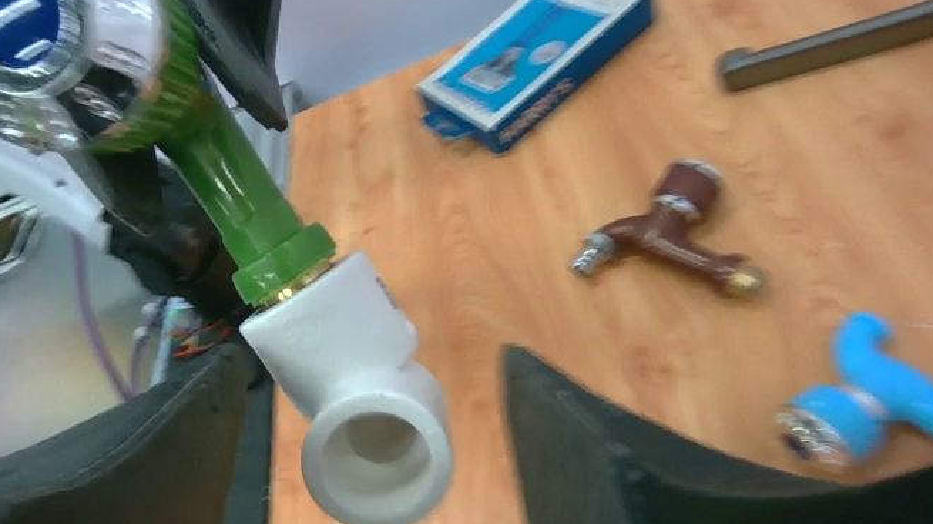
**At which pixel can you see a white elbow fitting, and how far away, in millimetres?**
(358, 390), 136 mm

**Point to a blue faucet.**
(878, 390)

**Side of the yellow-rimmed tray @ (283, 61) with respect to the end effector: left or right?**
no yellow-rimmed tray in this image

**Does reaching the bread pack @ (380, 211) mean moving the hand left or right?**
not found

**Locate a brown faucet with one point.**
(664, 232)

